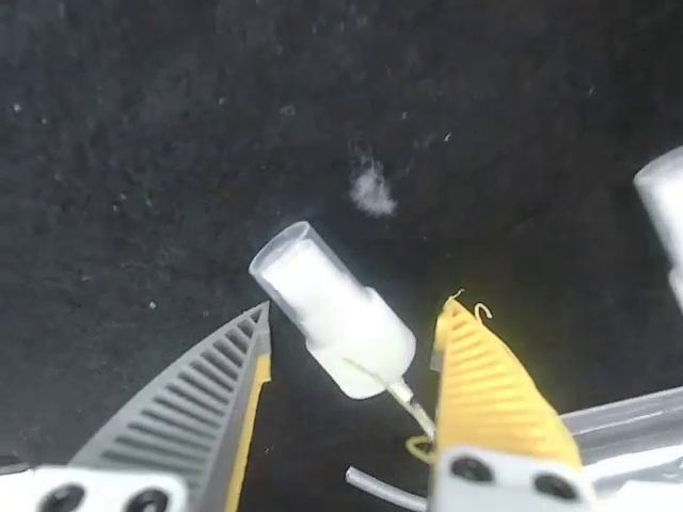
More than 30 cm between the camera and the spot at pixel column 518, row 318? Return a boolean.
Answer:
false
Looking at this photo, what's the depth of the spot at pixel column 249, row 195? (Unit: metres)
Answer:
It's roughly 0.123 m from the lens.
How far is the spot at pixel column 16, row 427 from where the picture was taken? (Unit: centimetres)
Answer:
16.8 cm or so.
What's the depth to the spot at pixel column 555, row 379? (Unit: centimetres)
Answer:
About 15.0 cm from the camera.
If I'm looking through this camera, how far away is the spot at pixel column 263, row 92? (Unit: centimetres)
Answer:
11.0 cm or so.
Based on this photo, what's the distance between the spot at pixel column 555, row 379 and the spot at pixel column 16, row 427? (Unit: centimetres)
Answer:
Just about 18.0 cm.
